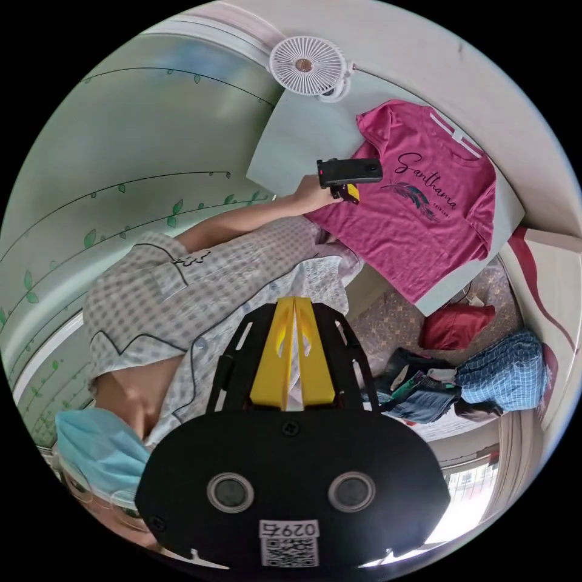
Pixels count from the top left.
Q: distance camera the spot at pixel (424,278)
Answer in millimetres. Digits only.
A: 555
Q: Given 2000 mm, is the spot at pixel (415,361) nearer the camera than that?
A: Yep
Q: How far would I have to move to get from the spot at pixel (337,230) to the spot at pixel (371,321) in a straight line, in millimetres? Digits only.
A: 796
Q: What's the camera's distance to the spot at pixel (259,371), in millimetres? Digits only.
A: 68
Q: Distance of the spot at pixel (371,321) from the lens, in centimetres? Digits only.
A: 114.3
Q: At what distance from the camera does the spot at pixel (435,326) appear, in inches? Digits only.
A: 33.0
